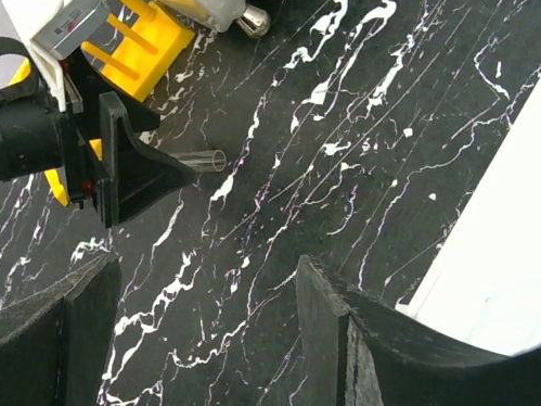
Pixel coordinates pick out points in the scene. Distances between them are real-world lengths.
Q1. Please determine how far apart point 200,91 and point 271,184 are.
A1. 131 mm.

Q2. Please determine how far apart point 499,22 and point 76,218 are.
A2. 425 mm.

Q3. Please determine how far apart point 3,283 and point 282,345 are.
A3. 394 mm.

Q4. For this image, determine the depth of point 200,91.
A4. 443 mm.

